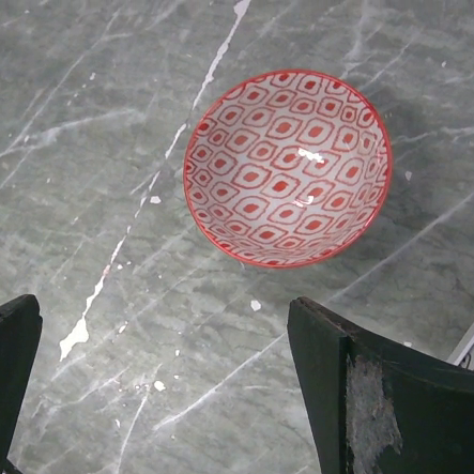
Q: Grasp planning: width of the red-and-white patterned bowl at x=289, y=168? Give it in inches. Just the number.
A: 4.6
